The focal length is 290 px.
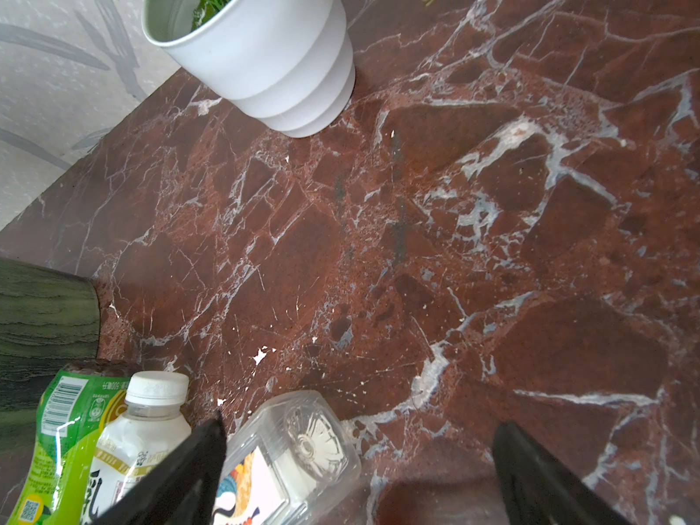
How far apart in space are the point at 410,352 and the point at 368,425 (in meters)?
0.051

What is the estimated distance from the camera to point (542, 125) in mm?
184

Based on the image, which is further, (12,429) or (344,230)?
(12,429)

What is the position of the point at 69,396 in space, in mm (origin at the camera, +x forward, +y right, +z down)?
(230, -216, 96)

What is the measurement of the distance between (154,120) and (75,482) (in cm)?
38.5

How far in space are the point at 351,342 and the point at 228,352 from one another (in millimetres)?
115

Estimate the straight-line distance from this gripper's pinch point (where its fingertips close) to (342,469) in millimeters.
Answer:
84

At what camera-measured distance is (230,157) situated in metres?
0.313

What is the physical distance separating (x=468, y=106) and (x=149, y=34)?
21.7 cm

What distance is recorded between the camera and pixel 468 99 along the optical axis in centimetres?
21.1

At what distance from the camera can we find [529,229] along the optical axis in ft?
0.569

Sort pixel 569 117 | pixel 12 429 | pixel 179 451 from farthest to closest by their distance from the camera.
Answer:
1. pixel 12 429
2. pixel 569 117
3. pixel 179 451

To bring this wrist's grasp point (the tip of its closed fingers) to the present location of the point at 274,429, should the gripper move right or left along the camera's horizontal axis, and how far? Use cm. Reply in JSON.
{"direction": "left", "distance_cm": 3.8}

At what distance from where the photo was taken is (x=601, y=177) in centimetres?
16.4

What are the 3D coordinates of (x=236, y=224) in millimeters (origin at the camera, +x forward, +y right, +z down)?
(285, -109, -34)

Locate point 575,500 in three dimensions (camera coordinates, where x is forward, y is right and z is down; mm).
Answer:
(60, 47, 46)

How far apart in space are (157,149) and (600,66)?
1.475 feet

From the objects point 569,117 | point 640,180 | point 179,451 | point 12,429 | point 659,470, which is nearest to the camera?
point 179,451

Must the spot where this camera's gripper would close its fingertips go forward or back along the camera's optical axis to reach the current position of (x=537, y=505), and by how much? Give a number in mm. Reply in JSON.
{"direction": "back", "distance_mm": 22}

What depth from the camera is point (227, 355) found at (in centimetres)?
25.1

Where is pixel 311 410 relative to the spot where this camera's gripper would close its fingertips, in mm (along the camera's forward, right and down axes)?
(82, -23, 31)

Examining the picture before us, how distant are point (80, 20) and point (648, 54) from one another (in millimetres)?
564

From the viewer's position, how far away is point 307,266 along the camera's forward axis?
237 millimetres

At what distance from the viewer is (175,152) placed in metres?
0.363

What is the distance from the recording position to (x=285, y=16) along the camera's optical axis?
17.3 centimetres

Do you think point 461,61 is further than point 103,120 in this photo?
No
